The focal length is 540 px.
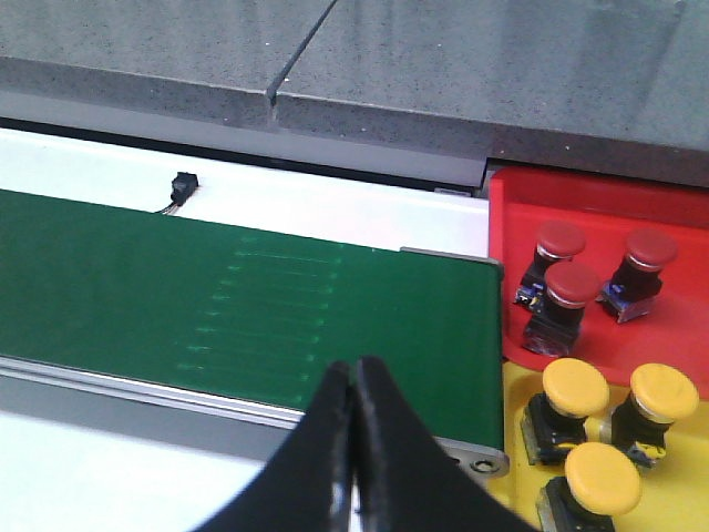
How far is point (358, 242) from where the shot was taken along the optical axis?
0.527m

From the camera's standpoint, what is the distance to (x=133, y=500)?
1.137 feet

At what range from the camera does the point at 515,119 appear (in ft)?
1.701

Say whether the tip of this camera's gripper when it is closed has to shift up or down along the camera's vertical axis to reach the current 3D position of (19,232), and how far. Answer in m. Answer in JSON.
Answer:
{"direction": "up", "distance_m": 0.048}

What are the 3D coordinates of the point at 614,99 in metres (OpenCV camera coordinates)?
(0.265, -0.155, 0.555)

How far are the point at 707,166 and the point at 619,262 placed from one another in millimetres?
114

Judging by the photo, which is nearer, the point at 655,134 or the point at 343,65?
the point at 655,134

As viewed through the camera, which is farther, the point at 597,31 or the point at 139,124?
the point at 597,31

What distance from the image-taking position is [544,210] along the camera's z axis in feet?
1.868

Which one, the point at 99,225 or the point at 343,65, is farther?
the point at 343,65

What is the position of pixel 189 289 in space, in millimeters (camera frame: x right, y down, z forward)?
(-112, 26, 382)

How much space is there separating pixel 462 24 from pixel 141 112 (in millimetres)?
404

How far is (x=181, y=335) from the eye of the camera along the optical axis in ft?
1.159

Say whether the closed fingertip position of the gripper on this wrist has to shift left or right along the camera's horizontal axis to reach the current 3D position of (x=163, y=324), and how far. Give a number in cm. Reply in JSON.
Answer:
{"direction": "left", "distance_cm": 12.6}

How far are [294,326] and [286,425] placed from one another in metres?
0.066

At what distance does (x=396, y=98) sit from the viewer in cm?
54.1

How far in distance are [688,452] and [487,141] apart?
30.4 centimetres

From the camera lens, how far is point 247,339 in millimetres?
352

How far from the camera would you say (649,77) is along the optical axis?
59.6cm

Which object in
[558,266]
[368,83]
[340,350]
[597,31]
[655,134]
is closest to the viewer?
[340,350]

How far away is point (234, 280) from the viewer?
389 millimetres

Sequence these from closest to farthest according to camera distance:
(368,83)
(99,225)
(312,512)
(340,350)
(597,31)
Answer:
(312,512)
(340,350)
(99,225)
(368,83)
(597,31)

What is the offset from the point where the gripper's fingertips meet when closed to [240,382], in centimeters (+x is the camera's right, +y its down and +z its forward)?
(-6.9, 4.6, 21.3)

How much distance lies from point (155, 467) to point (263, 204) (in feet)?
0.925

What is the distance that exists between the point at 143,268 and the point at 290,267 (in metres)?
0.105

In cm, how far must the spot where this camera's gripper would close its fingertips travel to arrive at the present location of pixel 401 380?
22.4

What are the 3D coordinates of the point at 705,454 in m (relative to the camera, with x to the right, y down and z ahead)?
(0.242, 0.138, 0.375)
